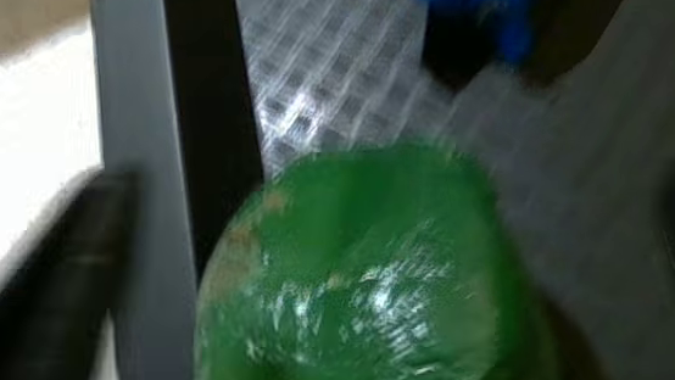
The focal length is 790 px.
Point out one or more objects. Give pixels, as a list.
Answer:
- dark upright bar [162, 275]

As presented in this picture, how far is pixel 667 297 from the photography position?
191 mm

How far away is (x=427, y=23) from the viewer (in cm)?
23.5

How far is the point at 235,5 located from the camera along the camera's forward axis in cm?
25.9

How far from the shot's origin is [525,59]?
8.75 inches

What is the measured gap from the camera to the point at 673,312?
0.622 feet

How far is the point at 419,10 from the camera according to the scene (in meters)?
0.24

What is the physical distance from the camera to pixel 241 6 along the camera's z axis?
25.4 cm

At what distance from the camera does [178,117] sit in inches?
8.59
